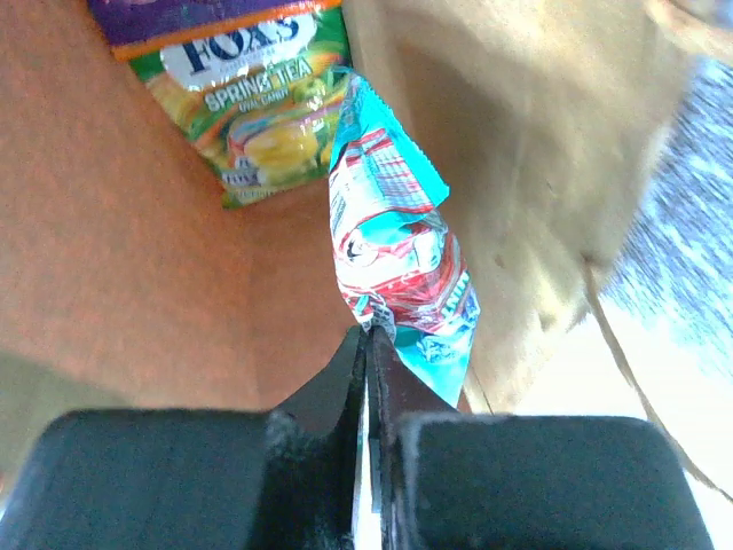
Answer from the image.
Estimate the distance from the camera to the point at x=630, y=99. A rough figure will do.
4 inches.

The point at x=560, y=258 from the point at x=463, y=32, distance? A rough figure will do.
3 inches.

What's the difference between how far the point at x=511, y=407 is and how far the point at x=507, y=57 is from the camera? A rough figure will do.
6 inches.

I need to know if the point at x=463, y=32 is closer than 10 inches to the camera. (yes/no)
Yes.

